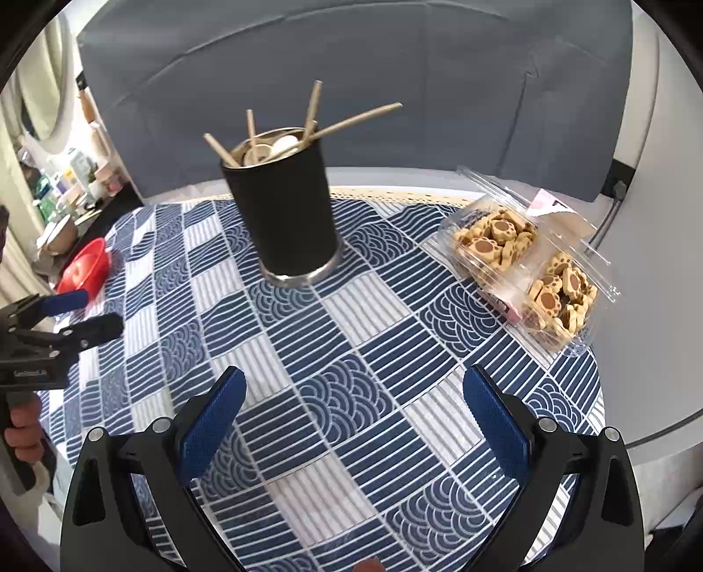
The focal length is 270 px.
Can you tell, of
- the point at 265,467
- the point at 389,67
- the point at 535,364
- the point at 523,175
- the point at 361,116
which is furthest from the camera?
the point at 523,175

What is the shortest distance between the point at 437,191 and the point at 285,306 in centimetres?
30.9

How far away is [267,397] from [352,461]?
0.10 m

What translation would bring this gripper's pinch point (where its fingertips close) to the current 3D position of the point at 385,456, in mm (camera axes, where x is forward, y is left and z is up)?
(73, -29, -105)

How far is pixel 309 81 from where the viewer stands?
334mm

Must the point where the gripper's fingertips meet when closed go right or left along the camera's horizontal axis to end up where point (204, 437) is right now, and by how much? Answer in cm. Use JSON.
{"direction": "left", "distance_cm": 5.0}

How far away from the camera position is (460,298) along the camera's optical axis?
0.29m

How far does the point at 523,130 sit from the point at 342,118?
1.022 ft

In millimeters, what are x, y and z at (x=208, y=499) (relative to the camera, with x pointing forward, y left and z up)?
(181, 140, -203)

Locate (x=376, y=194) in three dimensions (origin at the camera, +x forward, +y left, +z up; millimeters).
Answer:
(420, -42, 161)

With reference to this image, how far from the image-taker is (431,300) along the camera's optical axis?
292mm

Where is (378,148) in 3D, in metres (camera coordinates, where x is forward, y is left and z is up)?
(0.427, -0.049, 0.253)

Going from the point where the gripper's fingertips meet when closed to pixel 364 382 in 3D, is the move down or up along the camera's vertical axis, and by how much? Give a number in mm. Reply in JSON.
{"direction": "down", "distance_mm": 48}

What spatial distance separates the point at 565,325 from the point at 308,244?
0.956 feet

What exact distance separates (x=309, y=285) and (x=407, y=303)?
0.12 meters

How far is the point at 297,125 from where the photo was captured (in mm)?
409

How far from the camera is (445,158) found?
41.4 cm

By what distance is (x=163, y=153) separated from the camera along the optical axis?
0.47 meters

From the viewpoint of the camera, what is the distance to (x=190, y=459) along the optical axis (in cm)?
6.0

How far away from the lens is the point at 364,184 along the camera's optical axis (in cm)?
45.8

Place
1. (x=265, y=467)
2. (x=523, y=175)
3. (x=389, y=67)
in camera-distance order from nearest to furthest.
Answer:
(x=265, y=467), (x=389, y=67), (x=523, y=175)

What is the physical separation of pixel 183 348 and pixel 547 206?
1.337 feet

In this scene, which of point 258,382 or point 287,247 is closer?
point 258,382

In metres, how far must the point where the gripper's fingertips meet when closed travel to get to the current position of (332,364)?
0.14

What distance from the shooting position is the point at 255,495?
0.611 feet

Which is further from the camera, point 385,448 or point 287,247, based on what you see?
point 287,247

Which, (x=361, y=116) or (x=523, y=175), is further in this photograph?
(x=523, y=175)
